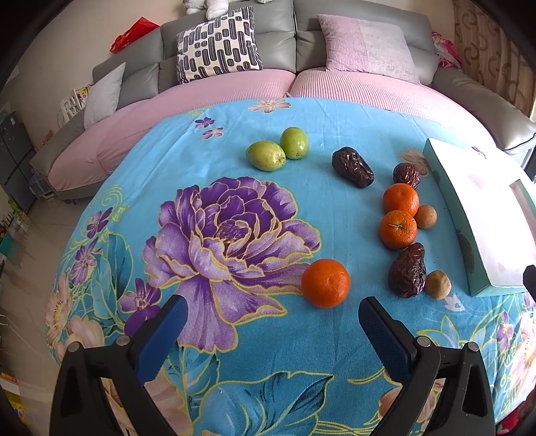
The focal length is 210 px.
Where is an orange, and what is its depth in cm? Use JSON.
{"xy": [324, 280], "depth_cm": 13.3}
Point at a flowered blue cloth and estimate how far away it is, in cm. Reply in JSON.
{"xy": [185, 218], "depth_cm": 20.6}
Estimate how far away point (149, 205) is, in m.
0.224
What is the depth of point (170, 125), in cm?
36.8
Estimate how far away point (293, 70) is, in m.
0.741
